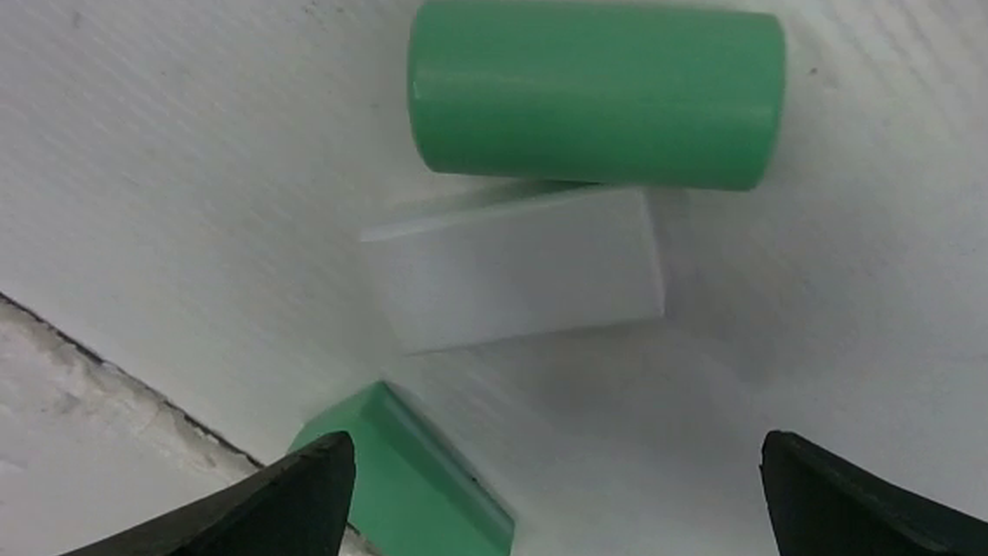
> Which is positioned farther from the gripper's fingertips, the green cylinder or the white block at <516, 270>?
The green cylinder.
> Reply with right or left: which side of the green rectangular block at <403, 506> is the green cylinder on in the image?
Right.
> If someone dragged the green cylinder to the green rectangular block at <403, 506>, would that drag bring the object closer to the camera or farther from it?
Farther.
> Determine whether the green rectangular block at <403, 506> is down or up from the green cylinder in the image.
Down.
